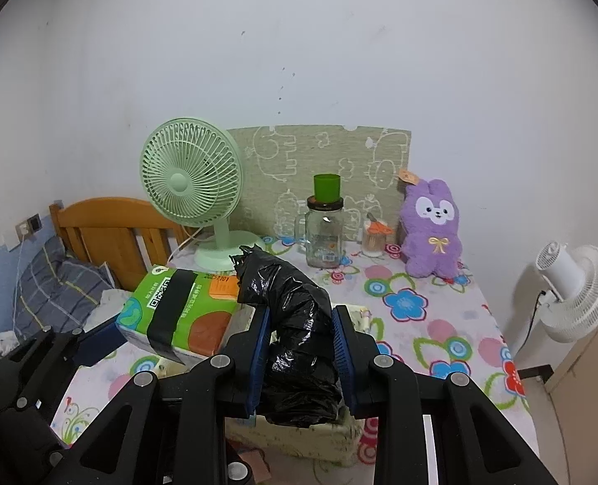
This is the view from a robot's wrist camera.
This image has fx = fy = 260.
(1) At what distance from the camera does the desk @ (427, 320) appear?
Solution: 371 mm
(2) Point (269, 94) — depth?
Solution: 521 mm
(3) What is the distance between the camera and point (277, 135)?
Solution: 564 mm
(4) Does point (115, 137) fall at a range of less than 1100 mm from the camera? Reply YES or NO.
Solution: YES
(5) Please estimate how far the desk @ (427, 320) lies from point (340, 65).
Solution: 541 mm
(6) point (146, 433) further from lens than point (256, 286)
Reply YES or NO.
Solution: NO
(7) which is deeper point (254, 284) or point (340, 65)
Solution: point (340, 65)
